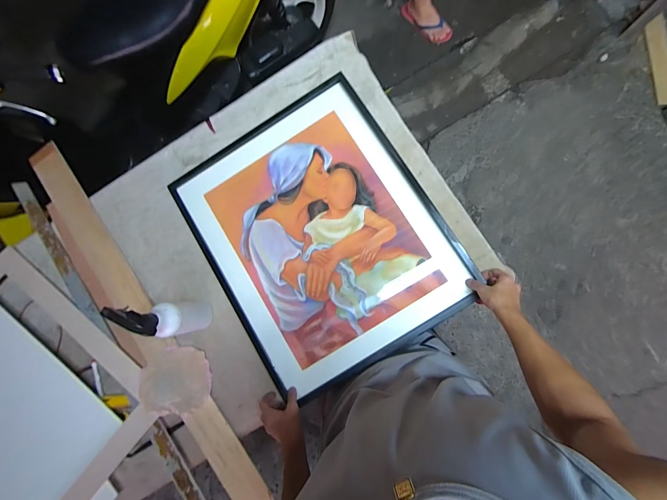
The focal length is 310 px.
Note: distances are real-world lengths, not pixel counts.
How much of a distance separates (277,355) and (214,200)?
15.93 inches

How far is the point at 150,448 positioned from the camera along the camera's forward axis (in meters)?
0.712

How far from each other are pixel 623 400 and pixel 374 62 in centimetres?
188.3

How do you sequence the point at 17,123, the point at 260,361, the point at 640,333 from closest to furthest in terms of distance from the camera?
the point at 260,361 → the point at 17,123 → the point at 640,333

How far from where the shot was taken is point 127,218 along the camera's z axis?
2.611 ft

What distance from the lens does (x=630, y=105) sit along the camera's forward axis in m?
1.464

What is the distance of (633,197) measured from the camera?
55.30 inches

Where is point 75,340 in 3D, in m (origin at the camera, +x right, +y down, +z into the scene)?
(-0.636, 0.223, 0.773)

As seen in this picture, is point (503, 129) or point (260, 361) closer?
point (260, 361)

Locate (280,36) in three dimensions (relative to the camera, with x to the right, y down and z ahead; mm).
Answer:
(-202, -814, 1194)

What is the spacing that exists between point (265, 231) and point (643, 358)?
1.617 meters

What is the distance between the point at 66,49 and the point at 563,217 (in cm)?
206.8

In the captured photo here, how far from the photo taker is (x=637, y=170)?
4.647ft

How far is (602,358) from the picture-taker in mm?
1322

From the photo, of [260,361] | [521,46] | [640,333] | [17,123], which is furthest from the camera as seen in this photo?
[521,46]

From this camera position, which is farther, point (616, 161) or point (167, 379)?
point (616, 161)

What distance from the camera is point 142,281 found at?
2.547 feet

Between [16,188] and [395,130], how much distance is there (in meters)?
1.016

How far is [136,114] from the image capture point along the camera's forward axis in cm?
142.2

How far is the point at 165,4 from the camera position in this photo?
40.99 inches

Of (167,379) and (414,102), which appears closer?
(167,379)

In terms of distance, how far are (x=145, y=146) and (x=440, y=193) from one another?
1.415 m

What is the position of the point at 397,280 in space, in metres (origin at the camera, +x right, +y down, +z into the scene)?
(0.146, 0.070, 0.712)
